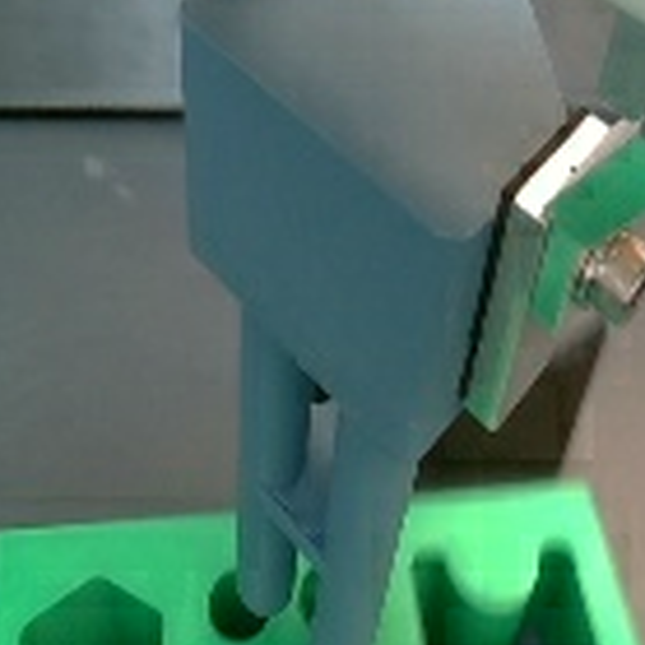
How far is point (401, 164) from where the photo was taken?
124 millimetres

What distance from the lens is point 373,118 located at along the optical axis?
0.13 m

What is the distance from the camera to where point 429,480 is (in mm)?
334

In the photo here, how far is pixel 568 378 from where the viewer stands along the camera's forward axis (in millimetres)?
304

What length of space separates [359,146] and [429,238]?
1.7cm

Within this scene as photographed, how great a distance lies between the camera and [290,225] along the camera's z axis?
0.463ft

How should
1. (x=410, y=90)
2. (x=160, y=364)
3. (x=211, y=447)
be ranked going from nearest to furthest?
1. (x=410, y=90)
2. (x=211, y=447)
3. (x=160, y=364)

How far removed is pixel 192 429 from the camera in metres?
0.35

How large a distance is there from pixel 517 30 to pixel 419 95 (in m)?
0.03

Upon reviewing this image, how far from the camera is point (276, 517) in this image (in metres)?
0.19

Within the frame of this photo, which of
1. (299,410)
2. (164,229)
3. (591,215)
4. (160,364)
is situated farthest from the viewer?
(164,229)

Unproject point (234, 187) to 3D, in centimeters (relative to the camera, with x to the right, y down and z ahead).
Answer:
(-1.8, -2.0, 14.7)

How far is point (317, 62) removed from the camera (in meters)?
0.13

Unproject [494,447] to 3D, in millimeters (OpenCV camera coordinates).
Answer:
(77, 43, 326)

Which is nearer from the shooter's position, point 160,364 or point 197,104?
point 197,104

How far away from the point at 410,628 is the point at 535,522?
60mm

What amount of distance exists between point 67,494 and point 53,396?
46mm

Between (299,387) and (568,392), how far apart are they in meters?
0.17

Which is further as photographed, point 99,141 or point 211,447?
point 99,141

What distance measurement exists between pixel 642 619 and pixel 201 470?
7.82 inches

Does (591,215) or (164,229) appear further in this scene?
(164,229)

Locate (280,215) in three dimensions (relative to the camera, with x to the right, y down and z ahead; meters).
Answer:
(-0.008, -0.015, 0.142)

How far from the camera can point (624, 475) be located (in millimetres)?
341
